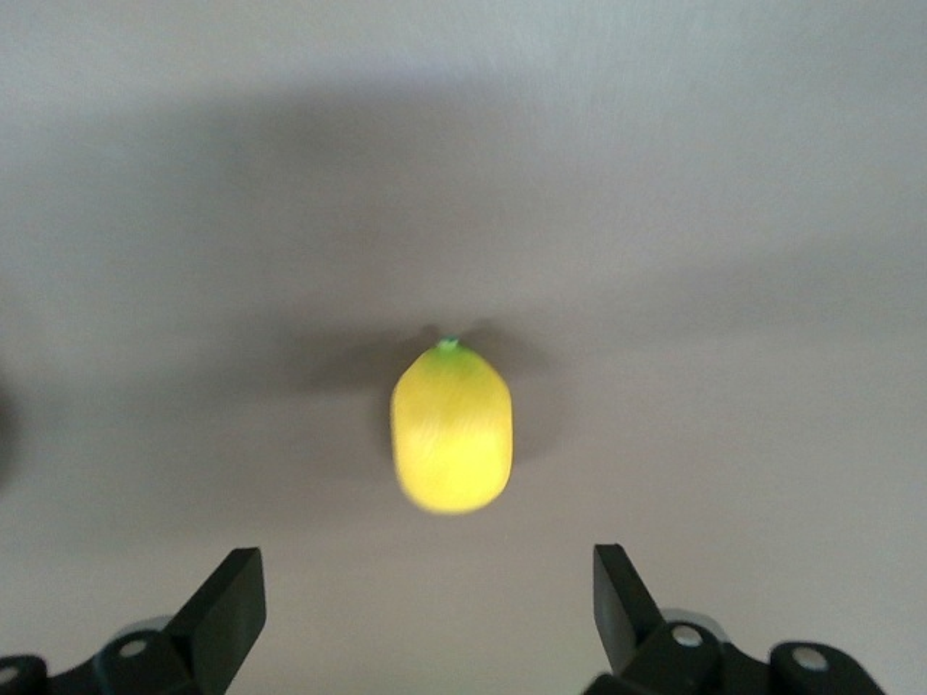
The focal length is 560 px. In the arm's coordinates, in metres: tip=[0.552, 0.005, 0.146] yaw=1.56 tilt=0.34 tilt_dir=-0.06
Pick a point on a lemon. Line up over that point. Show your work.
Lemon: pixel (451, 426)
Going straight down, the gripper lands at: (446, 353)
Offset right in the picture ≈ 0.002 m
Offset up in the picture ≈ -0.023 m
Picture right, in the arm's axes = (cos(yaw), sin(yaw)) = (cos(1.56), sin(1.56)) = (0.011, 1.000)
Picture up, in the arm's axes = (-sin(yaw), cos(yaw)) = (-1.000, 0.011)
Move = offset right × picture right + offset up × picture up = 0.002 × (0.011, 1.000) + (-0.023) × (-1.000, 0.011) = (0.023, 0.002) m
New position = tip + move = (0.552, 0.005) + (0.023, 0.002) = (0.575, 0.007) m
Distance to move = √(0.023² + 0.002²) = 0.023 m
Lined up before moving (within 0.02 m)? 0.023 ≥ 0.02, so no
